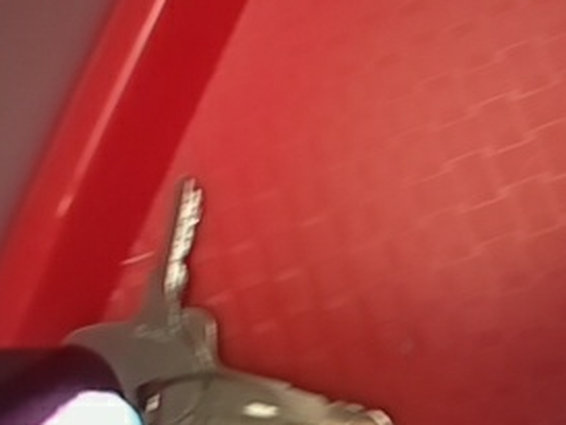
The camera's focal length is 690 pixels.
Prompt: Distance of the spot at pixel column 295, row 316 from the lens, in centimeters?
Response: I'd say 13.6 cm.

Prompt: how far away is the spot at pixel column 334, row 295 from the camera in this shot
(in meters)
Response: The camera is 0.133 m from the spot at pixel column 334, row 295.

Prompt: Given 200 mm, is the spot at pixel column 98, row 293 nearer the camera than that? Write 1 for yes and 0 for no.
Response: 1

